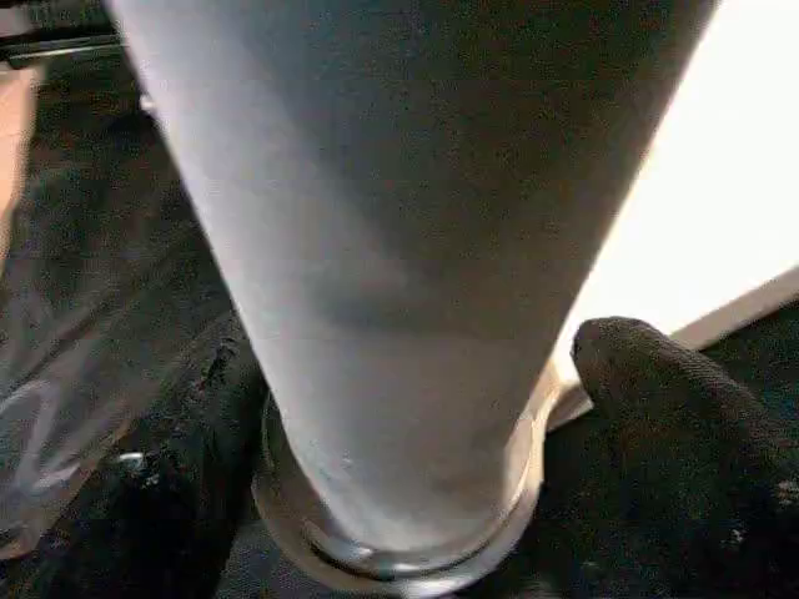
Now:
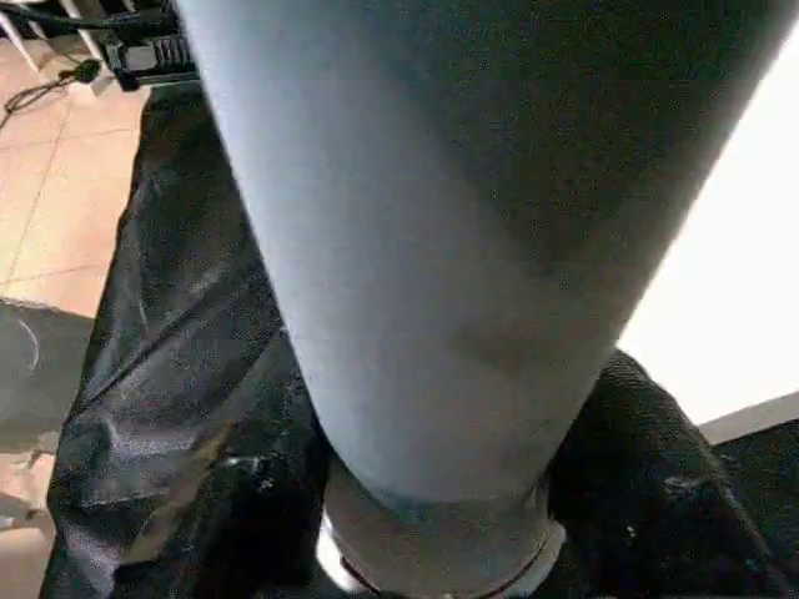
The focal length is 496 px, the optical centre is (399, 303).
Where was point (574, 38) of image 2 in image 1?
on the gripper
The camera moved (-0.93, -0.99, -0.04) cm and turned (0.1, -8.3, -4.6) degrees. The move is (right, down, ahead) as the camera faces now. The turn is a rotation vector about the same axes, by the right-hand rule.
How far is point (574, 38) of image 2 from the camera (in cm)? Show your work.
In image 1: it moves with the camera, so can't triangulate
Estimated depth ≈ 3.2 cm
